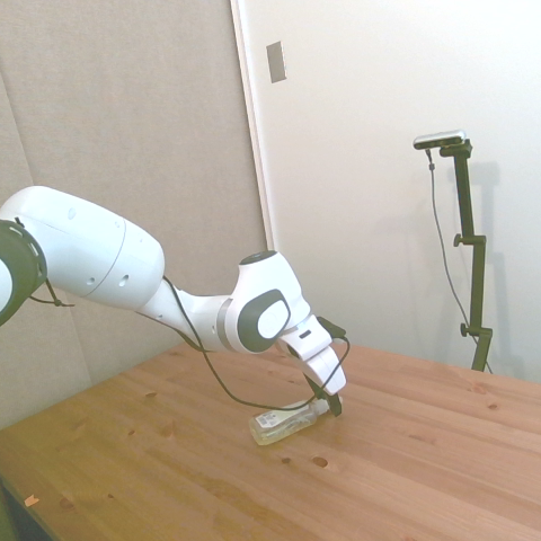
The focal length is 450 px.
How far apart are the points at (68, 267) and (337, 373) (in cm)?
44.4
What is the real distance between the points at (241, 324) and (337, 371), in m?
0.190
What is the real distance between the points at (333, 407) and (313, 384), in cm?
6.6
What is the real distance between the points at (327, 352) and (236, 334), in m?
0.165
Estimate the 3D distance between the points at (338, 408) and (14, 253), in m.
0.611
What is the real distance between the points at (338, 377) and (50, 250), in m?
0.473
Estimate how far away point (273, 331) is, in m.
0.691
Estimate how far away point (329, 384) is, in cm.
74.1
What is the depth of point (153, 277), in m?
0.551
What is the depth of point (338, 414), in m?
0.841
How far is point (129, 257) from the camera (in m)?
0.520
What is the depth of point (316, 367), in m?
0.732
